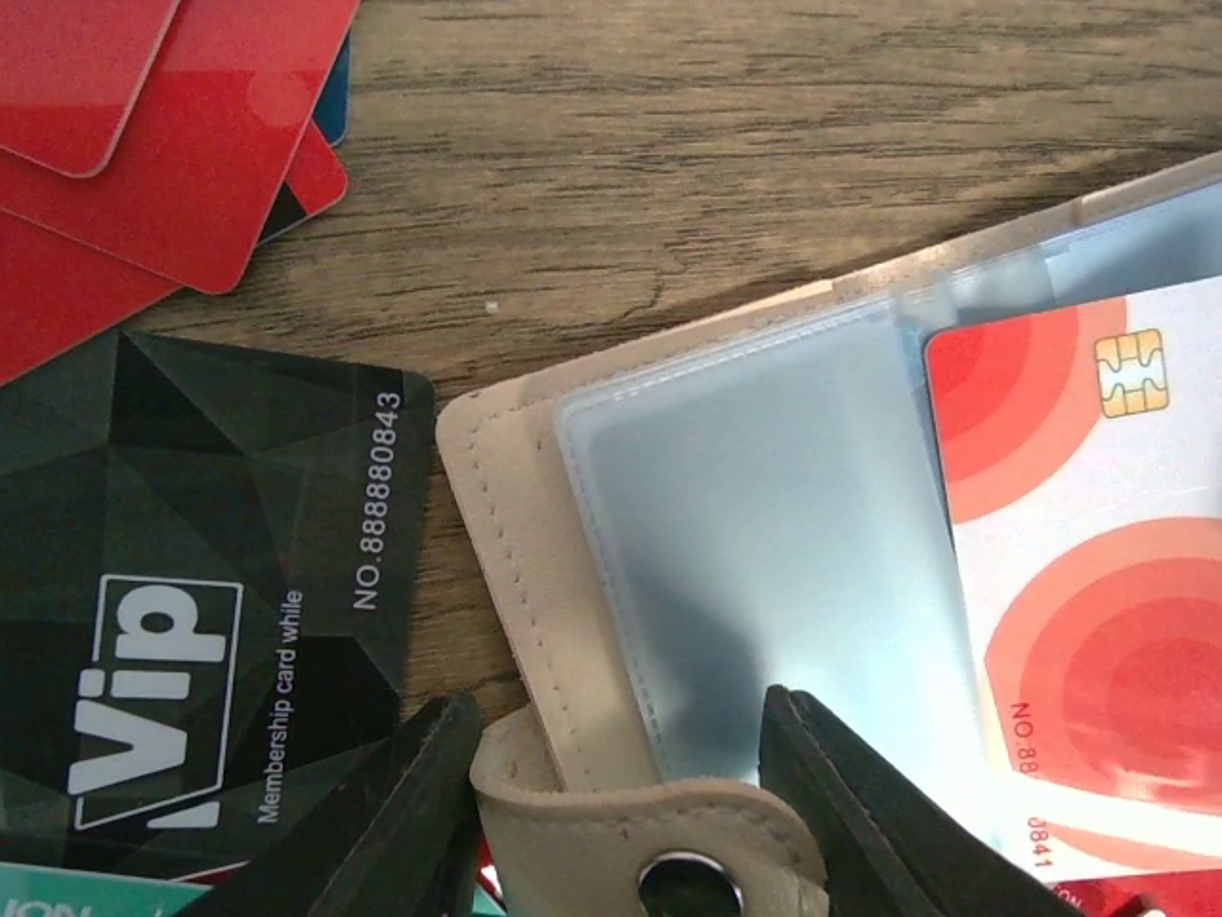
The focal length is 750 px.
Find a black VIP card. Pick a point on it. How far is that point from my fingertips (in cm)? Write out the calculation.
Where the fingertips would meet: pixel (623, 737), depth ≈ 9.5 cm
Black VIP card: pixel (214, 505), depth ≈ 8.7 cm
Forward = object depth - fingertip depth = 8.7 - 9.5 = -0.8 cm
Right of the fingertips ≈ -4.8 cm
Down from the fingertips ≈ -3.0 cm
Straight-line distance = √(forward² + right² + down²) = √((-0.8)² + (-4.8)² + (-3.0)²) = 5.7 cm
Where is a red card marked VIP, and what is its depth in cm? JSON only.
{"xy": [180, 201], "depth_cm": 8.3}
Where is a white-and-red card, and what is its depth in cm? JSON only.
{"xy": [1079, 415], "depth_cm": 10.4}
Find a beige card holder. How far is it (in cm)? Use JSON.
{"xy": [499, 447], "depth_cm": 9.4}
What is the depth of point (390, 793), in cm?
6.7
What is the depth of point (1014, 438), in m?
0.10
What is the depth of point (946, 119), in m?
0.11
